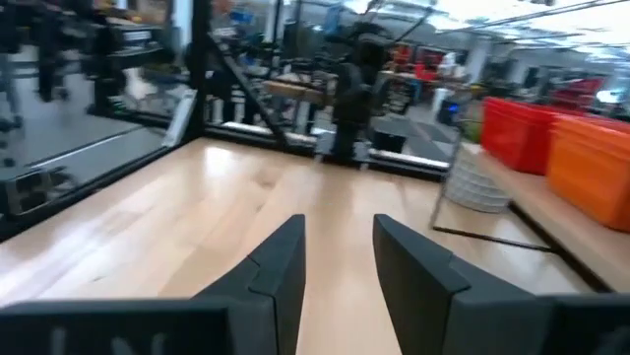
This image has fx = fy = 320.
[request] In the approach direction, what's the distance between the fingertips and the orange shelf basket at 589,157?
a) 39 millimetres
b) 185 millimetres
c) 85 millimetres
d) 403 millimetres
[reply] b
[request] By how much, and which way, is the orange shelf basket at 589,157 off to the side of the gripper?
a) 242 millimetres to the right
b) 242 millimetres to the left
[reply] a
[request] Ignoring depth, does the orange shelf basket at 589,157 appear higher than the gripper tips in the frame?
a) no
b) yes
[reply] b
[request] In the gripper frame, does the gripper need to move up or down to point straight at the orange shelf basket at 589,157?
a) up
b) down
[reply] b
